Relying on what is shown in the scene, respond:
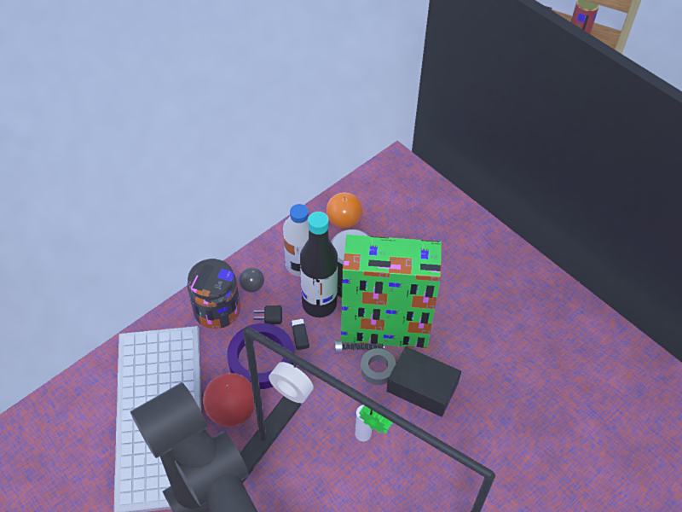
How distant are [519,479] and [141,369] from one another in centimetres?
61.1

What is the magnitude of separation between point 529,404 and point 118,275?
60.20 inches

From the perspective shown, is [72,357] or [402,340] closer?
[402,340]

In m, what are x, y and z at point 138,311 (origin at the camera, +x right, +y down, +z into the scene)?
(-0.583, 0.161, 2.467)

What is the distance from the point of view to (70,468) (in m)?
1.290

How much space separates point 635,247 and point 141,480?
0.874 meters

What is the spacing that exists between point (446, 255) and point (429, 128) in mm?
300

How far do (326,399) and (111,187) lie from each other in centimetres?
161.1

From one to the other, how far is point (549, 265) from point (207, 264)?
600mm

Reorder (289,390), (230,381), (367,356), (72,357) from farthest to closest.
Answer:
1. (72,357)
2. (367,356)
3. (230,381)
4. (289,390)

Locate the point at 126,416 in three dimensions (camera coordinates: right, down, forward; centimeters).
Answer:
(-33.1, 24.8, 132.1)

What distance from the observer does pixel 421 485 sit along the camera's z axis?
1281 millimetres

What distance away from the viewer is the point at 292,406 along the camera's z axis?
134.1 cm

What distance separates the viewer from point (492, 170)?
5.290 feet

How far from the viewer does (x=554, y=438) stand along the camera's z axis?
1329 millimetres

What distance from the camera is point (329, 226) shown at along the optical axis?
156.3cm

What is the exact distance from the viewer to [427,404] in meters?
1.335

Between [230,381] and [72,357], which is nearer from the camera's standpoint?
[230,381]

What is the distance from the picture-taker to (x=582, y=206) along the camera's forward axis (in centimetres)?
147.5

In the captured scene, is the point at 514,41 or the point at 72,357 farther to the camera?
the point at 72,357

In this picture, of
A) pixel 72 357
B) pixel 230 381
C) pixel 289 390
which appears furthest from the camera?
pixel 72 357

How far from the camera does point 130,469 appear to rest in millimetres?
1272

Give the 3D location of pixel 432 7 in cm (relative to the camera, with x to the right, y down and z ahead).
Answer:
(15.8, -42.9, 148.1)
